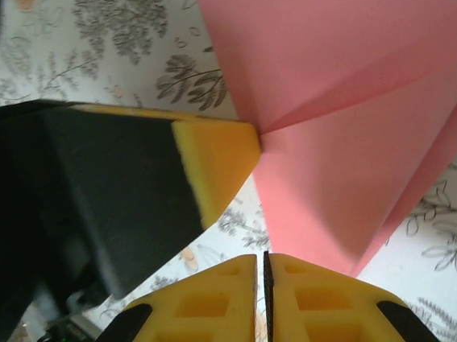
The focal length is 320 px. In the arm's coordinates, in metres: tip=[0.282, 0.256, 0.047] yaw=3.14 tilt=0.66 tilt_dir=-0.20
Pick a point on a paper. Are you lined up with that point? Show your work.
Paper: pixel (351, 55)
Where the gripper would land if lowered straight down: (315, 219)
Error right in the image: about 0.010 m
Error up in the image: about 0.059 m
Image right, in the arm's axes = (cos(yaw), sin(yaw)) = (cos(3.14), sin(3.14)) = (-1.000, 0.002)
Image up, in the arm's axes = (-sin(yaw), cos(yaw)) = (-0.002, -1.000)
Move = error right * image right + error up * image up = 0.010 * (-1.000, 0.002) + 0.059 * (-0.002, -1.000) = (-0.010, -0.059) m
Target = tip + move = (0.282, 0.256) + (-0.010, -0.059) = (0.272, 0.197) m
Distance to move = sqrt((-0.010)^2 + (-0.059)^2) = 0.060 m
Lined up (within 0.02 m)? 0.060 >= 0.02, so no
